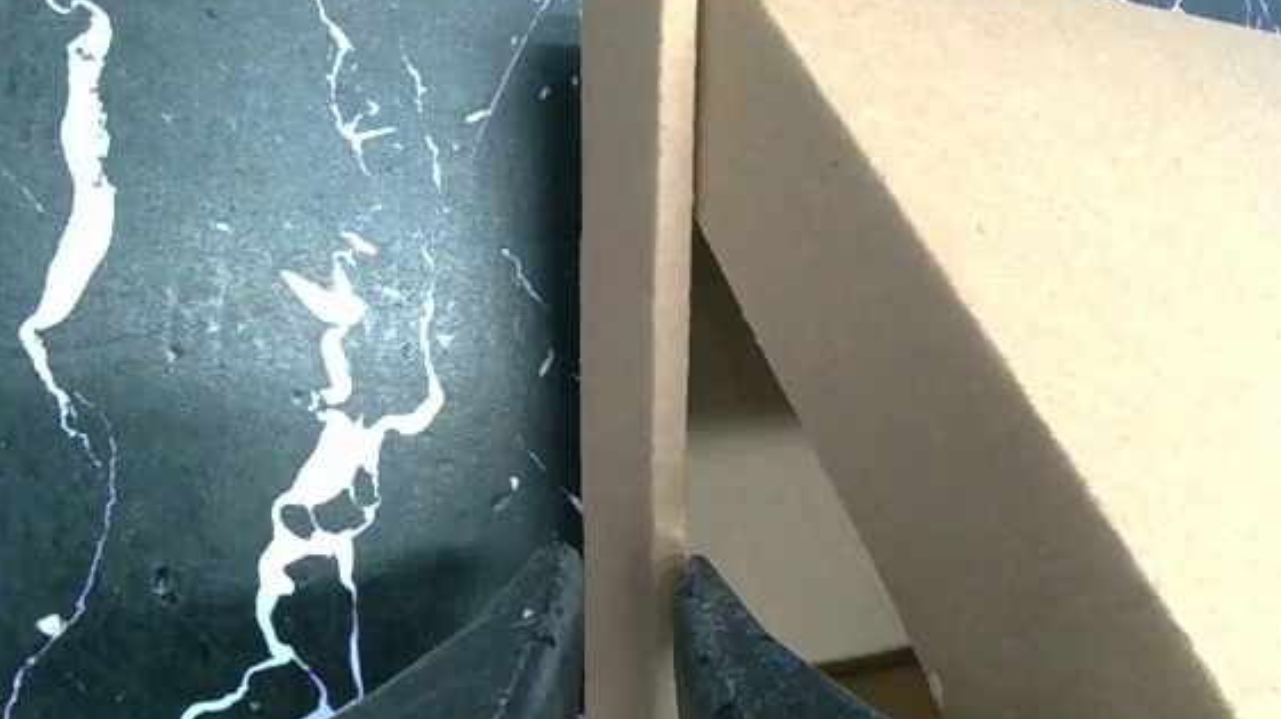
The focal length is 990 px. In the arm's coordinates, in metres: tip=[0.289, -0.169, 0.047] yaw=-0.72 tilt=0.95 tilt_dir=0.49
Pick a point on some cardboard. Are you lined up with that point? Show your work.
Cardboard: at (1190, 352)
Spot straight below the gripper: (600, 570)
Error right in the picture ≈ 0.055 m
Error up in the picture ≈ 0.031 m
Picture right, in the arm's axes = (cos(yaw), sin(yaw)) = (cos(-0.72), sin(-0.72)) = (0.752, -0.659)
Picture up, in the arm's axes = (-sin(yaw), cos(yaw)) = (0.659, 0.752)
Move = error right × picture right + error up × picture up = 0.055 × (0.752, -0.659) + 0.031 × (0.659, 0.752) = (0.062, -0.013) m
Target = tip + move = (0.289, -0.169) + (0.062, -0.013) = (0.351, -0.182) m
Length of the move = √(0.062² + (-0.013)²) = 0.063 m
Lined up (within 0.02 m)? 0.063 ≥ 0.02, so no
